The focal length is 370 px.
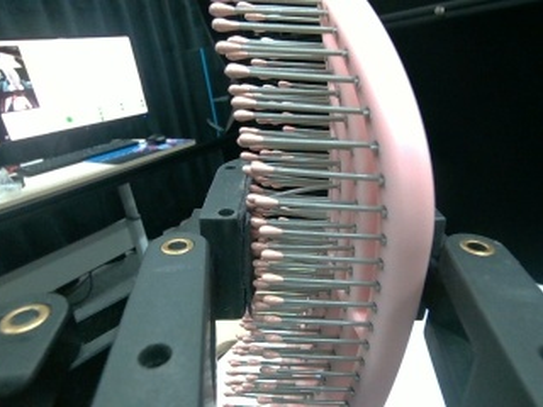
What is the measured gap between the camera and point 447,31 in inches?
36.83

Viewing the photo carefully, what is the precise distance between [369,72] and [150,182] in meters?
2.387

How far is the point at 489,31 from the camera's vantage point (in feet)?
2.892

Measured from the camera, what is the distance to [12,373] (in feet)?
0.171

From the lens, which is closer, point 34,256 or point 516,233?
point 516,233

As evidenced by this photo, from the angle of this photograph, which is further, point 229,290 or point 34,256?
point 34,256

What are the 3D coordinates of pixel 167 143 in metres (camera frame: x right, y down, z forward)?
(-0.413, -0.239, 1.470)

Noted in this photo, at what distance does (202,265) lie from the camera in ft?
0.238

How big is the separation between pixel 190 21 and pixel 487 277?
2.496 metres

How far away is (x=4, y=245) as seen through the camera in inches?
65.50

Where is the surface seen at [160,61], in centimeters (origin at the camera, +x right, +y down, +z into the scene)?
(-66.5, -84.9, 221.6)

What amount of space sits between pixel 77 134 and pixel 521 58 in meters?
1.614

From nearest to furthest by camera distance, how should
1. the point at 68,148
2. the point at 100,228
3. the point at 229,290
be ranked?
the point at 229,290, the point at 68,148, the point at 100,228

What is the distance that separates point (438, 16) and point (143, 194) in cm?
189.2

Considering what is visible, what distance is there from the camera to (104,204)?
1.971 metres

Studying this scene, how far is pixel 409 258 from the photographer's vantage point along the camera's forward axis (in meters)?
0.077

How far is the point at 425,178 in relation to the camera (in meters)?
0.074

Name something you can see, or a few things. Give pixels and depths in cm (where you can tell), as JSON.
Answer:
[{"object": "metal bristles", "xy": [294, 255]}, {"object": "lit monitor", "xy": [55, 80], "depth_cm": 145.4}]
